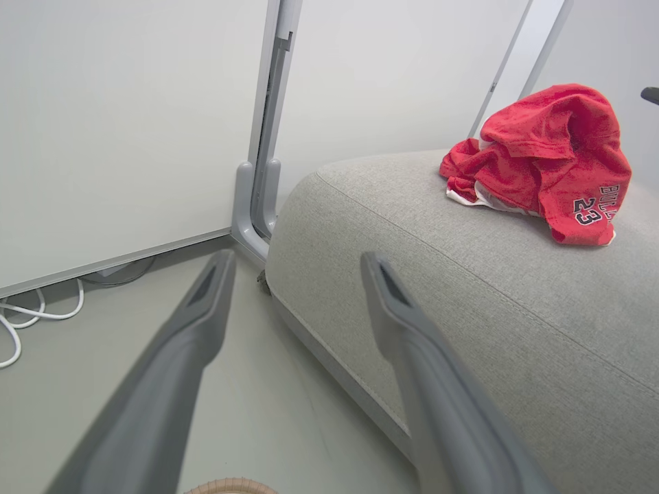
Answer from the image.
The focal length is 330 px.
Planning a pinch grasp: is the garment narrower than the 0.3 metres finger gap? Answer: Yep
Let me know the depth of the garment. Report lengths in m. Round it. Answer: 0.38
